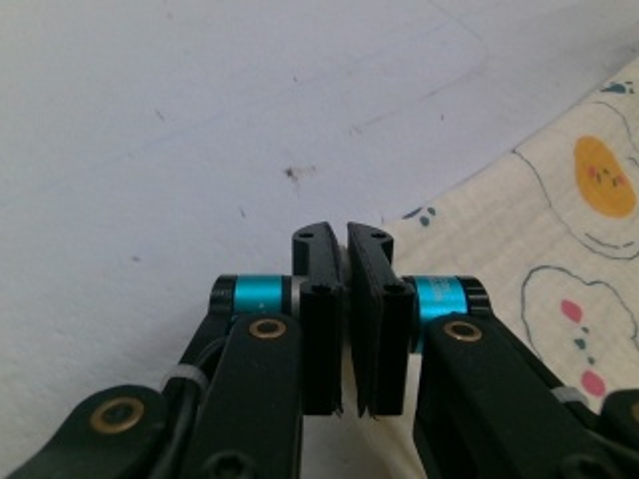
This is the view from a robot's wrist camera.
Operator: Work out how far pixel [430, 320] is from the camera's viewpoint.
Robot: 7.5 cm
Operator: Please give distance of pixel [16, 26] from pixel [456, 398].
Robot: 22.5 cm
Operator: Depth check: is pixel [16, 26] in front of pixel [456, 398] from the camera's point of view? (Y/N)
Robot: N
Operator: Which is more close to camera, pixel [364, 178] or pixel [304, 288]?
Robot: Pixel [304, 288]
